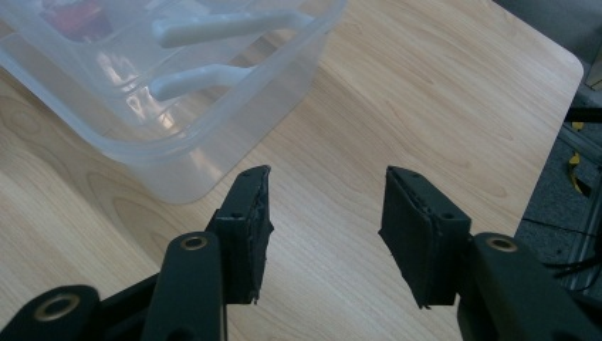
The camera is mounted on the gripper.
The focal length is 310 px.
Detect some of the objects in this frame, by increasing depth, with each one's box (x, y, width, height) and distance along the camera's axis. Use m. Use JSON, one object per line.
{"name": "clear plastic container", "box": [0, 0, 345, 203], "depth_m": 0.266}
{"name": "white plastic handle", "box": [149, 64, 105, 37], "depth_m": 0.267}

